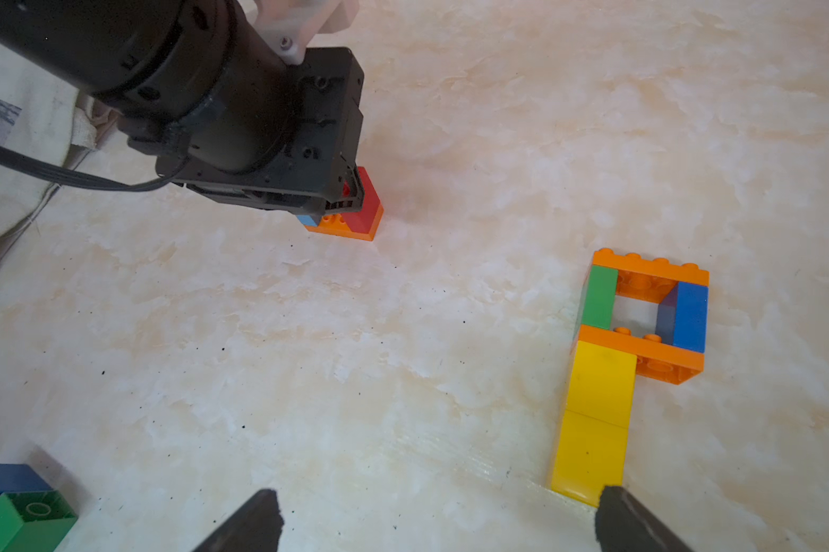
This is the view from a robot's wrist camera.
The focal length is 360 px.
Where does the blue brick located at (x=682, y=315) sit, left or right, with respect to the gripper?
Right.

Operator question: is the green brick located at (x=600, y=284) on the right of the gripper?
Yep.

Where do I need to move, side to side and up and down, to be pointing at the long orange lego brick located at (x=647, y=279) (cm)? Round it.
Right by 13 cm; up by 0 cm.

I want to know how far the green brick located at (x=600, y=284) is from the camera. In cm, please. Round it.
22 cm.

